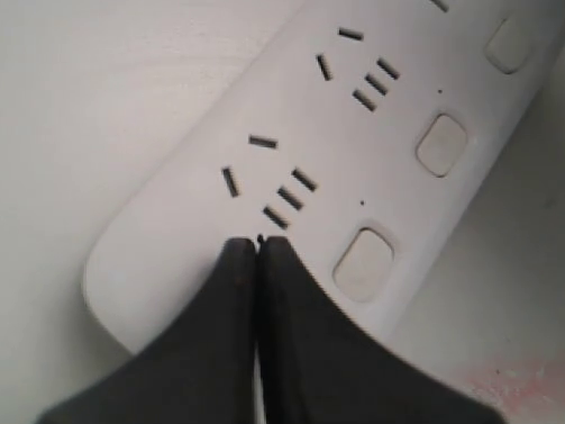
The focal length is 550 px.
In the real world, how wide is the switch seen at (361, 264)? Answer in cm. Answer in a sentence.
The switch seen at (361, 264) has a width of 1.2 centimeters.
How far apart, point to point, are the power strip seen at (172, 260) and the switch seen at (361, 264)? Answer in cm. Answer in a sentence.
A string stretched from the power strip seen at (172, 260) to the switch seen at (361, 264) would measure 4.9 centimeters.
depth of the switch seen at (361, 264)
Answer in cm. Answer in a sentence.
The distance between the lens and the switch seen at (361, 264) is 14.4 centimeters.
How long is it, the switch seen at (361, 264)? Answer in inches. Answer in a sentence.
The longest measurement of the switch seen at (361, 264) is around 0.7 inches.
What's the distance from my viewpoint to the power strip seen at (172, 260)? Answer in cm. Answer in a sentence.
The range from the camera to the power strip seen at (172, 260) is 12.9 centimeters.
